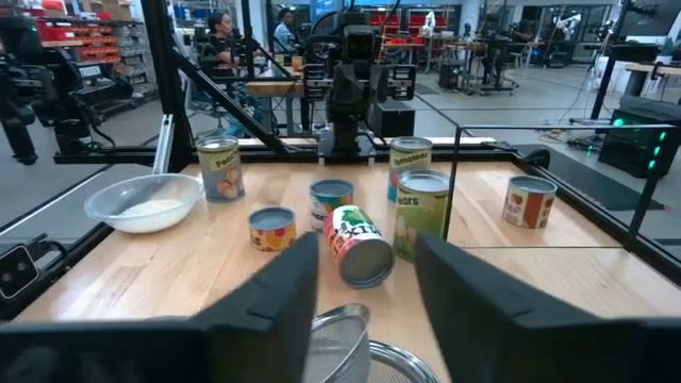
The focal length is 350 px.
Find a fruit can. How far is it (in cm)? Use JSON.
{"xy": [218, 148], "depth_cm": 54.1}
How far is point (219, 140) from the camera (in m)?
0.576
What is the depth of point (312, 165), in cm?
74.6
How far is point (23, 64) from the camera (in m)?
0.673
